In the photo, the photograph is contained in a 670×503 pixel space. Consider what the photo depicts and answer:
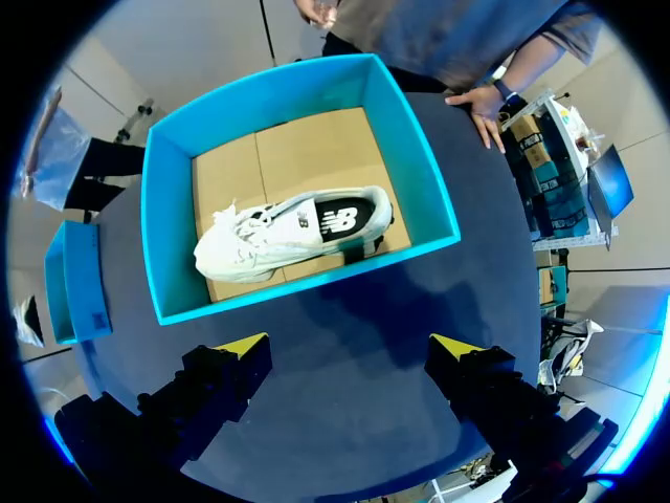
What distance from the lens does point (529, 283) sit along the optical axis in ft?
1.255

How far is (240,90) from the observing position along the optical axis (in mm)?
221

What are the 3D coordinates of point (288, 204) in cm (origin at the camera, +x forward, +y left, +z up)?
(24.2, 7.0, 6.1)

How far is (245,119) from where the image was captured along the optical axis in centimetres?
29.2

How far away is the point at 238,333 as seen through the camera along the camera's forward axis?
328 mm

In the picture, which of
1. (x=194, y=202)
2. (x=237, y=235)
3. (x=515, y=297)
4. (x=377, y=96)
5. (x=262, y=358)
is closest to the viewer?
(x=262, y=358)

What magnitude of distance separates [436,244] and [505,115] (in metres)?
1.475

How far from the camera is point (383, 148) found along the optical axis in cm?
33.8

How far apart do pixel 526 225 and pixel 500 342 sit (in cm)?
27.0

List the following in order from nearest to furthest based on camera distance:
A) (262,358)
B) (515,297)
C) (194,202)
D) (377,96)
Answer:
(262,358)
(377,96)
(194,202)
(515,297)

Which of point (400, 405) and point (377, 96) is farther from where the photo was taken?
point (400, 405)

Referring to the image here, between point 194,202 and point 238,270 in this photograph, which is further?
point 194,202

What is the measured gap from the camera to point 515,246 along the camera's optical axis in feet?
1.250

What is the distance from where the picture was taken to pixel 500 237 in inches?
14.87

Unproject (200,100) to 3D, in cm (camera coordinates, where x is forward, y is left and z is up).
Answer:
(20.0, 21.5, 22.7)

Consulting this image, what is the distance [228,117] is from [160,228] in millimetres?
206

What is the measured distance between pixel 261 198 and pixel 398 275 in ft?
0.854

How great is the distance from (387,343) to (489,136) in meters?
0.510

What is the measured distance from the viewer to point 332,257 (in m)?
0.343

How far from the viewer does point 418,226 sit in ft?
1.015

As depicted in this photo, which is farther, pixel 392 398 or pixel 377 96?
pixel 392 398

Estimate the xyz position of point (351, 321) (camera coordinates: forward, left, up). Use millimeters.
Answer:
(346, -2, -102)

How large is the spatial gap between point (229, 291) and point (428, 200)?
0.331 m
